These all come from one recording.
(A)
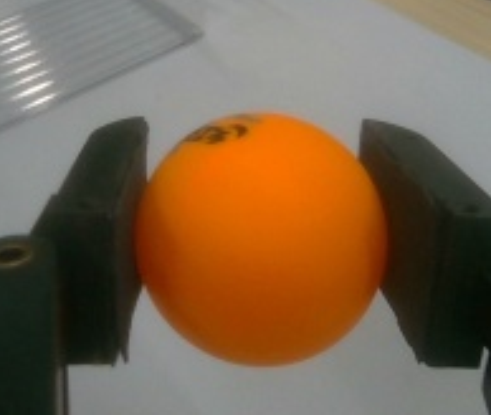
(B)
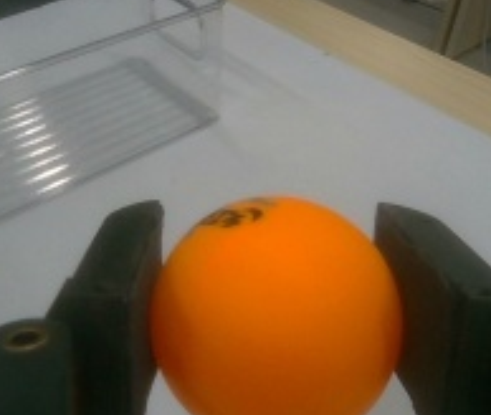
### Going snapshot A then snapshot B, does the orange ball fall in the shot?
yes

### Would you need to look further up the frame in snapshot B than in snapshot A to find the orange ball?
no

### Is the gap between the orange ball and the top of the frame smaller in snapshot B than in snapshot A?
no

